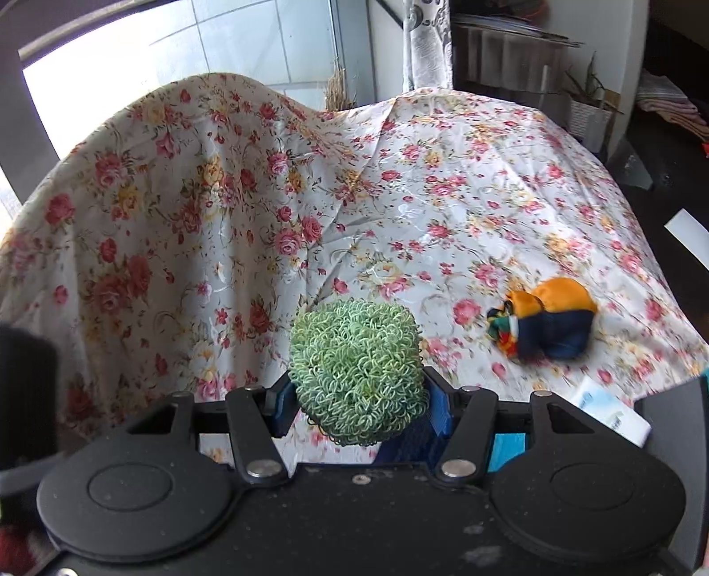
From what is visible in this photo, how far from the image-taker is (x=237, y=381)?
0.22 metres

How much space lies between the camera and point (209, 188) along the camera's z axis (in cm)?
25.2

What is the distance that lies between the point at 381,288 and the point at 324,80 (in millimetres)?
1088

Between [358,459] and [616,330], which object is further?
[616,330]

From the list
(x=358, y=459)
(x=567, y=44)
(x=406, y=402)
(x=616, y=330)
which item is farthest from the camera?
(x=567, y=44)

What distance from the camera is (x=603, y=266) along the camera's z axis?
0.863 ft

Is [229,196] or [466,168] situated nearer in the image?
[229,196]

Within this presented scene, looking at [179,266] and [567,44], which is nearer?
[179,266]

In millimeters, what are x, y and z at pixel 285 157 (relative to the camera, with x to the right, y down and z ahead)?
(-73, -137, 323)

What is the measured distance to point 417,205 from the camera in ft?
1.18

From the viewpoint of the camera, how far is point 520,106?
0.44 meters

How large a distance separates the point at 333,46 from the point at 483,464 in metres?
1.26

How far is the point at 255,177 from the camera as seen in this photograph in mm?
299

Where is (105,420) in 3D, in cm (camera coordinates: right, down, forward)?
(-17.4, 9.1, 16.9)

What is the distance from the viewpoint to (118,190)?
19.2 centimetres

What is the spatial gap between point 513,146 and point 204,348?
0.43 m

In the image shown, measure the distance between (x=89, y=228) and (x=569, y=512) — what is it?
0.27 meters

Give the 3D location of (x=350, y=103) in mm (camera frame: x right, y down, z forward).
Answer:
(-16, -635, 1019)

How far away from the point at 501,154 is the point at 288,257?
0.997ft

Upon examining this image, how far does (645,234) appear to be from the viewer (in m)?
0.42

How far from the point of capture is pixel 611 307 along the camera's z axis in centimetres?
23.1

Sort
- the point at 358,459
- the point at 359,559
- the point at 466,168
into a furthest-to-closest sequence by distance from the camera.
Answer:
the point at 466,168
the point at 358,459
the point at 359,559

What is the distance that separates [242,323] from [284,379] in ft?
0.44
